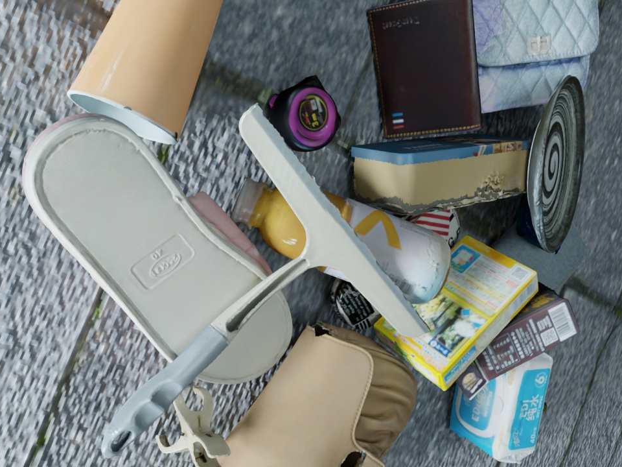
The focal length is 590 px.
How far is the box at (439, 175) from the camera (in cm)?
56.7
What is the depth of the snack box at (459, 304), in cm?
56.4
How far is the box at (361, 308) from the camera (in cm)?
58.6
